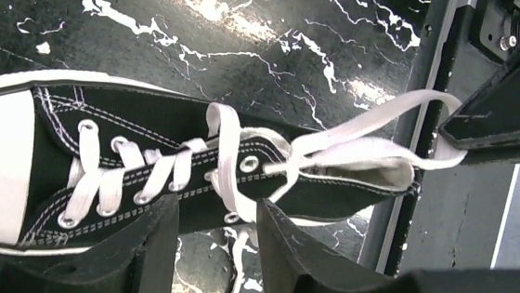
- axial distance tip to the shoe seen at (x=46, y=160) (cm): 1.8
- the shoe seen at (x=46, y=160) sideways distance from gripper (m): 0.075 to the left
